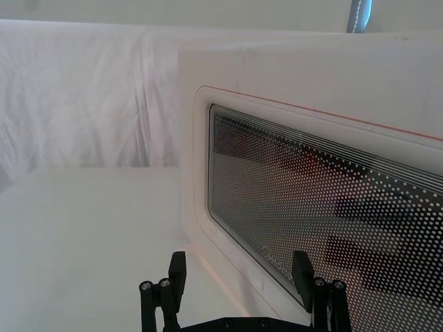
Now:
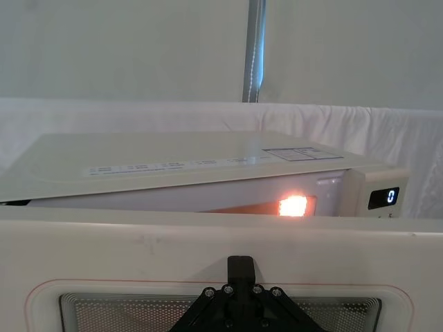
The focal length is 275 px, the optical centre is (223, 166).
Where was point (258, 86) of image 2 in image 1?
[364, 25]
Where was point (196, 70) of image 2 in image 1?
[302, 10]
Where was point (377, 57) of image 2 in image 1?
out of view
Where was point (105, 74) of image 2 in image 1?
[221, 15]
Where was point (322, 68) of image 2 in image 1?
out of view
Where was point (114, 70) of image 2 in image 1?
[228, 12]
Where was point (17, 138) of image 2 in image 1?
[164, 56]
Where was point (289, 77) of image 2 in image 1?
[401, 15]
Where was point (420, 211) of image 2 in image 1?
out of view
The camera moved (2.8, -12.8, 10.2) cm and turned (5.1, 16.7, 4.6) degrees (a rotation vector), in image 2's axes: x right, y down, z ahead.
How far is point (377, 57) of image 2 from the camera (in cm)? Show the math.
Match in image 1: out of view, so can't triangulate
Depth by eye: about 99.6 cm
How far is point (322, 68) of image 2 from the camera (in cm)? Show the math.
Match in image 1: out of view, so can't triangulate
Depth by eye: about 93.7 cm
